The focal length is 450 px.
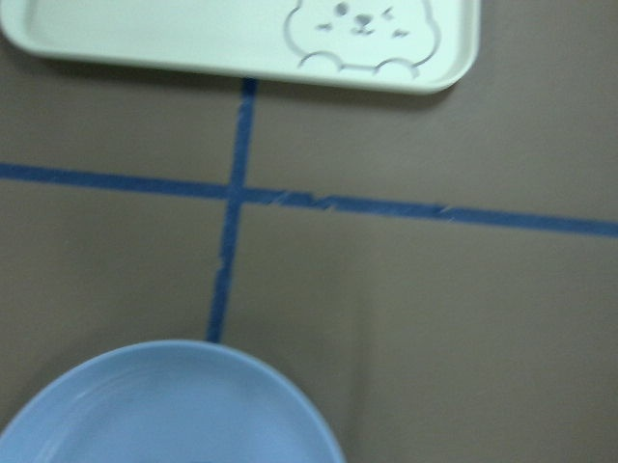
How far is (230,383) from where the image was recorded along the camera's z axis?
0.255 meters

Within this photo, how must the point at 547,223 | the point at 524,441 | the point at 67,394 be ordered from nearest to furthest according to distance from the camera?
the point at 67,394
the point at 524,441
the point at 547,223

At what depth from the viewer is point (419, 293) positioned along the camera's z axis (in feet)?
0.901

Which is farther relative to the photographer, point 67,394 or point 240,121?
point 240,121

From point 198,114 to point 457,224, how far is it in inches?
7.09

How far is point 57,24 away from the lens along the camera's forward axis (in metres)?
0.292

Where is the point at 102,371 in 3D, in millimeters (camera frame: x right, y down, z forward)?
(-113, 78, 244)

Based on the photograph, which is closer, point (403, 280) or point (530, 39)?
point (403, 280)

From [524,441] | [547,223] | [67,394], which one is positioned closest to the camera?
[67,394]

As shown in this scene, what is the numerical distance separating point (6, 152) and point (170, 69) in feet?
0.381

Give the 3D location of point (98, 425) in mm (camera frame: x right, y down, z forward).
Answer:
(-120, 111, 251)

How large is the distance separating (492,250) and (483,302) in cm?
3.3

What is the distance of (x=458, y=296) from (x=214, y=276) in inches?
5.90

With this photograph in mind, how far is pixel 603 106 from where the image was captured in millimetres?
296

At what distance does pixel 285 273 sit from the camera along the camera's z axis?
27.4 cm

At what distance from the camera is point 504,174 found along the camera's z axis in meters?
0.288

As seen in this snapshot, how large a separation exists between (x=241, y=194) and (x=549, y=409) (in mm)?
228

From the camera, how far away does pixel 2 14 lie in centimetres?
28.9

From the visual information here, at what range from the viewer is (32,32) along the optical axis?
290 mm

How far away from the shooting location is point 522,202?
28.5 centimetres

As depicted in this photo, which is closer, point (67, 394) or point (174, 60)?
point (67, 394)

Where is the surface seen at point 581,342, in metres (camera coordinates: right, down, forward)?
(0.166, 0.069, 0.272)

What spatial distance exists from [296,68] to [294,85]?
0.035 ft
